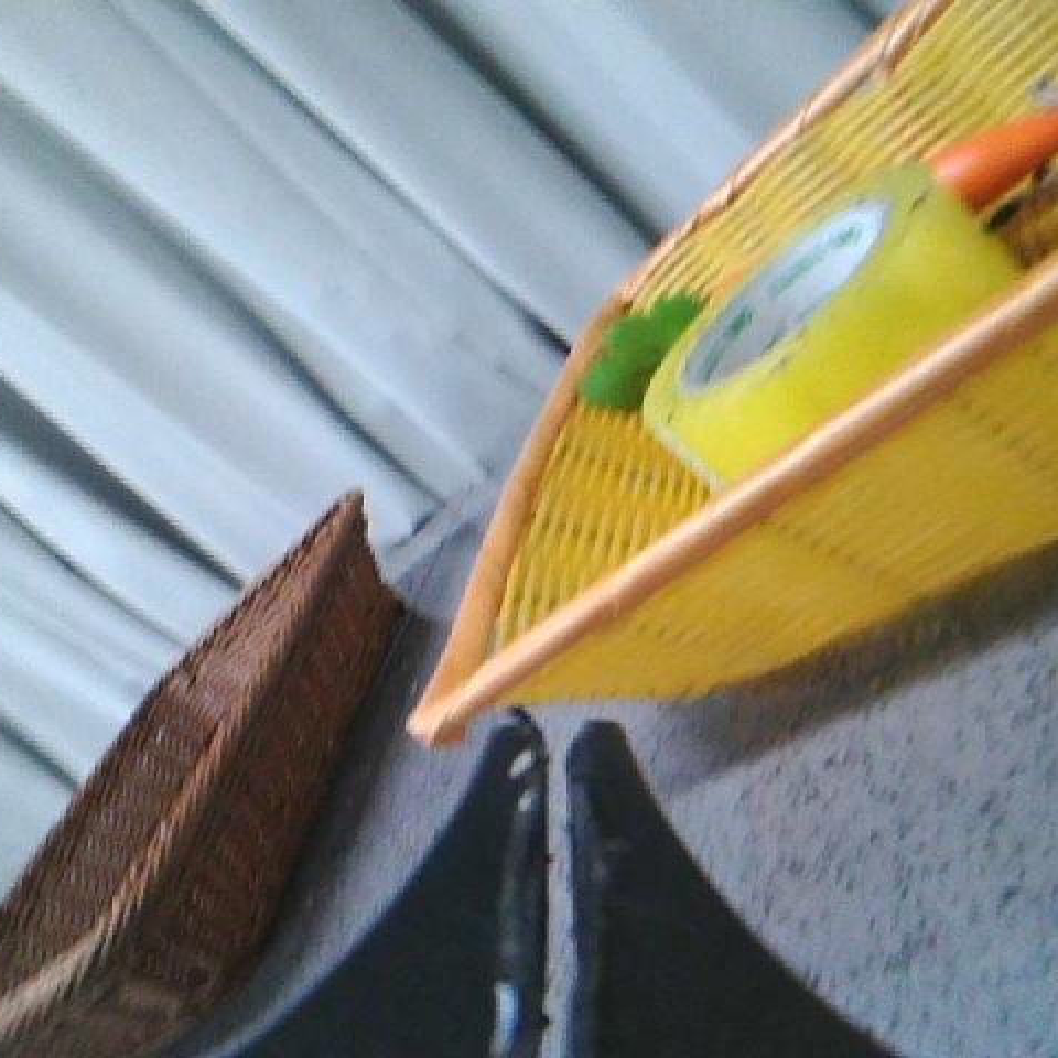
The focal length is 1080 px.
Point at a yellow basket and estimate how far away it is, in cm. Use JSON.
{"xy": [622, 583], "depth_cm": 23.7}
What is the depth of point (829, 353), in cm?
28.4
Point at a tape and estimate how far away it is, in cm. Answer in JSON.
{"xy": [895, 263], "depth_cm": 28.5}
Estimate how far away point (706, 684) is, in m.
0.29
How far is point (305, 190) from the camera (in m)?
0.63
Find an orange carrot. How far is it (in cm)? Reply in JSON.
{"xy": [995, 159], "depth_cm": 33.6}
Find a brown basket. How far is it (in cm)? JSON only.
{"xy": [137, 915], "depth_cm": 37.6}
